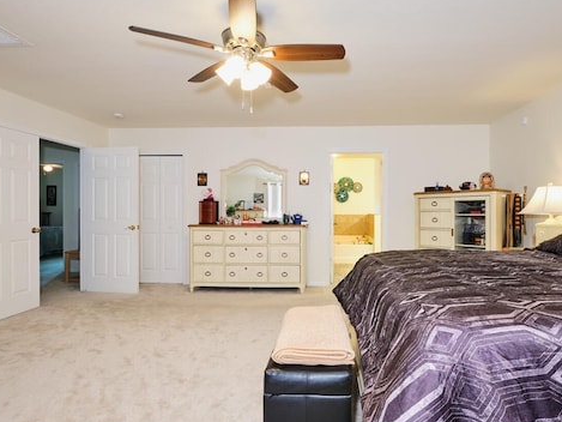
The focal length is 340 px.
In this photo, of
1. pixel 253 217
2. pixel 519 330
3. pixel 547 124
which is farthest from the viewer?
pixel 253 217

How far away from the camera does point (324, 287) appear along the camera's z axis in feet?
16.3

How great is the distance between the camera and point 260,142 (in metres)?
5.21

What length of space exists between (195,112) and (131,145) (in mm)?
1622

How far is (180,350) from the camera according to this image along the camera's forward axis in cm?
276

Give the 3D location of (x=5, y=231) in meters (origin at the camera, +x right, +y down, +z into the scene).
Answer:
(-2.85, 0.22, 3.91)

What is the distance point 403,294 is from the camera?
1.42 meters

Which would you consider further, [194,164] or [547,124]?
[194,164]

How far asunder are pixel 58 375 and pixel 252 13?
8.37 feet

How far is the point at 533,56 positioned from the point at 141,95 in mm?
3725

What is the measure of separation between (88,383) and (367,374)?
1845 millimetres

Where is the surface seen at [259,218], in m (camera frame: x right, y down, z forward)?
(-0.30, 0.11, 5.23)

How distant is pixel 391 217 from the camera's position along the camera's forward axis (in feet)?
16.2

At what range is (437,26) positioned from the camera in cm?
220

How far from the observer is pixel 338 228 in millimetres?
7484

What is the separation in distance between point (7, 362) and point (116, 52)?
2422 mm

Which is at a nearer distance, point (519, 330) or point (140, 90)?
point (519, 330)

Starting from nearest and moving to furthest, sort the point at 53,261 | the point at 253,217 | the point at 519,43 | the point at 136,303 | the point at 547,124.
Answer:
the point at 519,43, the point at 547,124, the point at 136,303, the point at 253,217, the point at 53,261

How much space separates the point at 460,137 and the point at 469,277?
3.92 metres

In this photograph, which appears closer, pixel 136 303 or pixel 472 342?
pixel 472 342

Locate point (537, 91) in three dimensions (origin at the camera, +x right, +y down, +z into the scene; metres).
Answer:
(2.67, -1.24, 3.32)

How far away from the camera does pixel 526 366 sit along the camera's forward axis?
91cm

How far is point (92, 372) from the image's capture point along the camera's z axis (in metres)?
2.46
